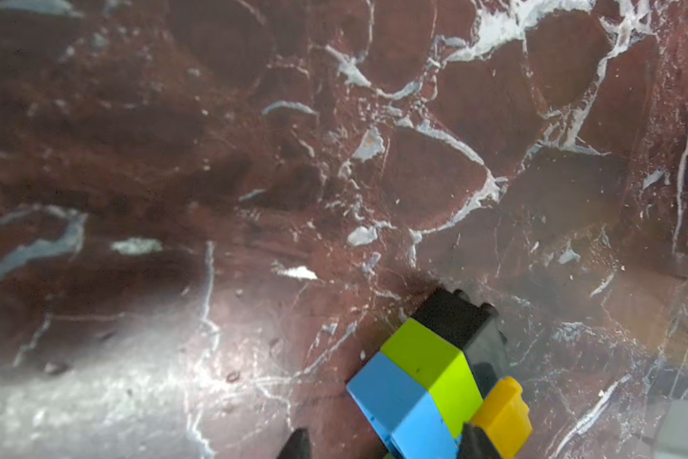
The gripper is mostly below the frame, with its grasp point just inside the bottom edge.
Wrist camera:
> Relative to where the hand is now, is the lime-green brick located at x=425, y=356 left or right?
right
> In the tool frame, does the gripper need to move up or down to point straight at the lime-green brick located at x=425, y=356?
down
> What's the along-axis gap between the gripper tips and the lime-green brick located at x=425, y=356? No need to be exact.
6 centimetres
